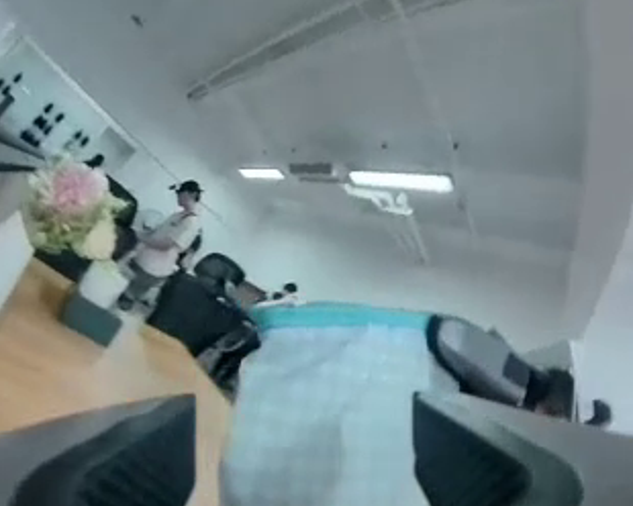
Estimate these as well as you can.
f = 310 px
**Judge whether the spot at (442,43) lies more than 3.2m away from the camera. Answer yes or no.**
No

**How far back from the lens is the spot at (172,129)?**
505.8cm

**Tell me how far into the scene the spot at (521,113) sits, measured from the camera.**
220.4cm

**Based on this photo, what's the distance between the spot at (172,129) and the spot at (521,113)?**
532.9cm

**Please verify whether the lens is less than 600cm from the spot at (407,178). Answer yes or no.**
Yes

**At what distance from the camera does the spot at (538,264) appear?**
324.9cm

